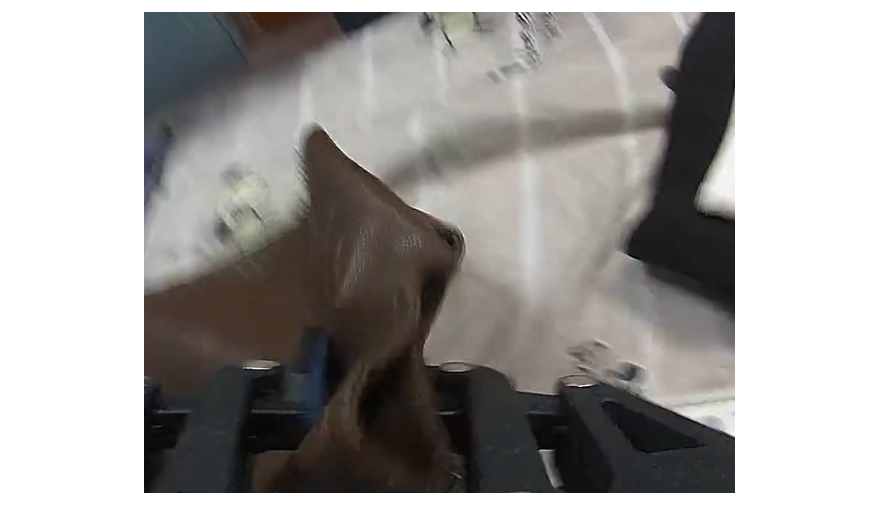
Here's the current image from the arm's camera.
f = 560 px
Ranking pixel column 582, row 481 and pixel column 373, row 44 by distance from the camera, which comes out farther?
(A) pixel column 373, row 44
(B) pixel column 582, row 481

A

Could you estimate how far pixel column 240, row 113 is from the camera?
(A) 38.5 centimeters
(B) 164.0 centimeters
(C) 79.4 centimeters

A

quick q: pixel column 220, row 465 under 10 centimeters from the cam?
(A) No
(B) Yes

B

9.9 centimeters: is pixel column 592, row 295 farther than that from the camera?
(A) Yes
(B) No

A

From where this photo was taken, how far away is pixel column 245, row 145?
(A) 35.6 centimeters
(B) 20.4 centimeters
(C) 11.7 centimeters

A

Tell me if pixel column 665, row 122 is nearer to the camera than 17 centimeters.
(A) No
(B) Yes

A

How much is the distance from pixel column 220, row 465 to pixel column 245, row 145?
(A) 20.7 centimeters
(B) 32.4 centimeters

B

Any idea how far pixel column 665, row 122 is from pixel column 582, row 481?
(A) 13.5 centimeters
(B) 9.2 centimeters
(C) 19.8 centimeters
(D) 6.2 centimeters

C

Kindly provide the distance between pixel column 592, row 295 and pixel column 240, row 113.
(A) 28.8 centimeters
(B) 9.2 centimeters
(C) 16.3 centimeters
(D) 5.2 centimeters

A

